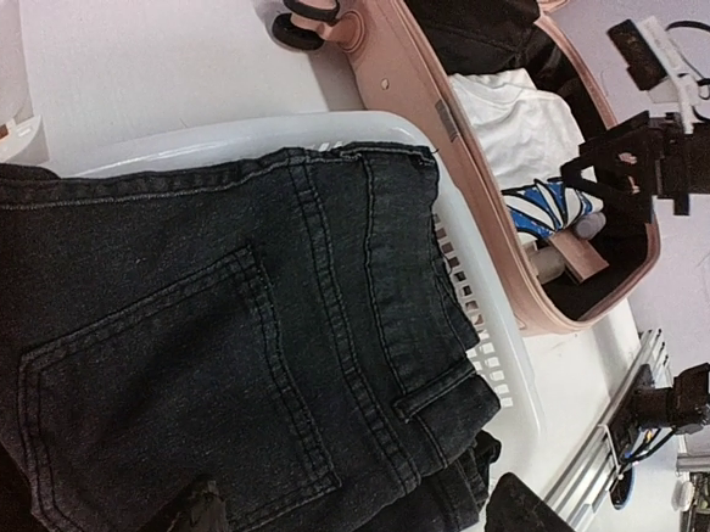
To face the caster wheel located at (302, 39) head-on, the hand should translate 54 mm left and 151 mm up.
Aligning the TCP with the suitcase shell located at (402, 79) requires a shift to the right.
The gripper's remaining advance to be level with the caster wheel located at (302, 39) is 349 mm.
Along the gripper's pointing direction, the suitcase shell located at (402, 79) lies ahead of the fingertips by 288 mm.
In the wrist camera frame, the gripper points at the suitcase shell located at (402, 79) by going up.
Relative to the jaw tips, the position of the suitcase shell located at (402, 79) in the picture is higher.
